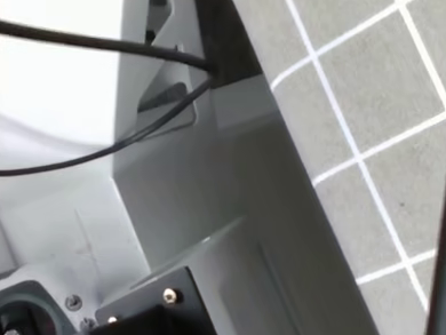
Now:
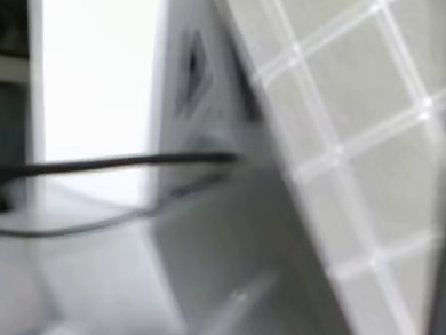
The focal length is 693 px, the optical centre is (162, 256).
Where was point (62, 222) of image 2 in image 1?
[25, 165]
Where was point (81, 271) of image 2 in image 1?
[45, 217]
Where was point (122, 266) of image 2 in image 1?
[89, 209]
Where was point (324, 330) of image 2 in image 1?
[288, 273]
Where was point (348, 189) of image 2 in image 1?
[332, 88]
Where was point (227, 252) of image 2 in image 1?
[193, 195]
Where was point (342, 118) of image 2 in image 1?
[326, 16]
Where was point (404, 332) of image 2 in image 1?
[388, 227]
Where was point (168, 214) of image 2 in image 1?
[135, 154]
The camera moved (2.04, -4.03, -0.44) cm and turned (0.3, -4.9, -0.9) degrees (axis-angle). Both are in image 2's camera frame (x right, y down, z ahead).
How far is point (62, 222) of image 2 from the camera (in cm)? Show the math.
Same point in image 1: (25, 165)
Lens distortion: small
Corrected for the turn = (25, 165) rotated by (-0.3, 4.9, 0.9) degrees = (87, 168)
Disparity in y = 168 - 222 = -54 px
Pixels from centre = 168 - 256 = -88 px
Depth = (focal length * move down - pixels from centre * move ahead) / disparity = (693 * (-4.03) - (-88) * (-0.44)) / (-54) = (-2792.79 - 38.72) / (-54) = -2831.51 / (-54) = 52.4 cm
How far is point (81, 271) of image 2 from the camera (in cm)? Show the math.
Same point in image 1: (45, 217)
Lens distortion: small
Corrected for the turn = (45, 217) rotated by (-0.3, 4.9, 0.9) degrees = (106, 220)
Disparity in y = 220 - 271 = -51 px
Pixels from centre = 220 - 256 = -36 px
Depth = (focal length * move down - pixels from centre * move ahead) / disparity = (693 * (-4.03) - (-36) * (-0.44)) / (-51) = (-2792.79 - 15.84) / (-51) = -2808.63 / (-51) = 55.1 cm
